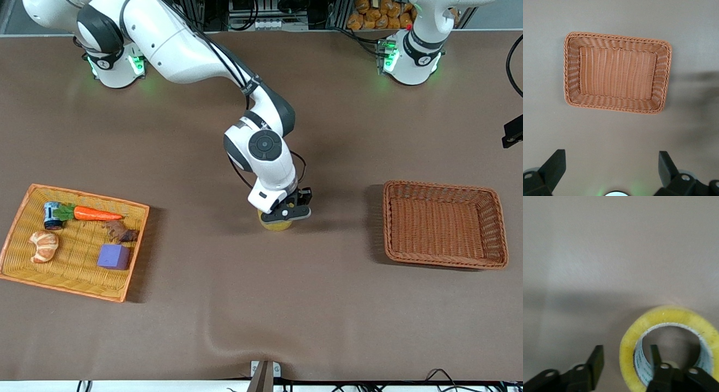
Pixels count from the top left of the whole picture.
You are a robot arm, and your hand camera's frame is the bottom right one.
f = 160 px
The side-to-side move that centers the gripper on the tape at (628, 353) is 1 mm right.
In the gripper frame, the tape at (628, 353)'s up/down displacement from the approach line is 6 mm down.
